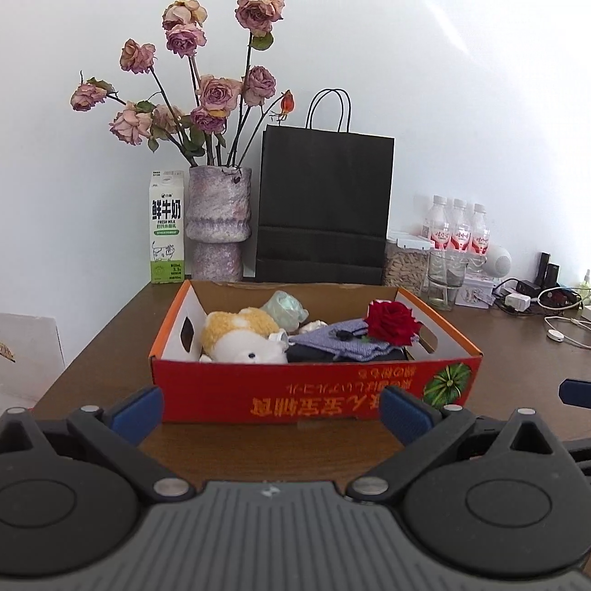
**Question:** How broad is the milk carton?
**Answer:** 7.1 centimeters

